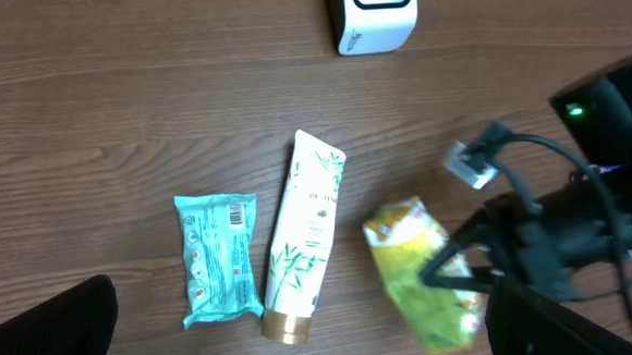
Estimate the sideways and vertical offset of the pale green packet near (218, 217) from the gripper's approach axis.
Left by 7.9 cm, down by 13.1 cm.

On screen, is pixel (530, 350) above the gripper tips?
No.

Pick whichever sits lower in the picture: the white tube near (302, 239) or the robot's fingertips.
The robot's fingertips.

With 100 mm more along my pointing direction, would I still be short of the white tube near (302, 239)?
Yes.

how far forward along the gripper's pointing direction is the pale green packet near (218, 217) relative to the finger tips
23.6 cm.

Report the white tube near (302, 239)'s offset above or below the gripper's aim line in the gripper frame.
Down by 15.1 cm.

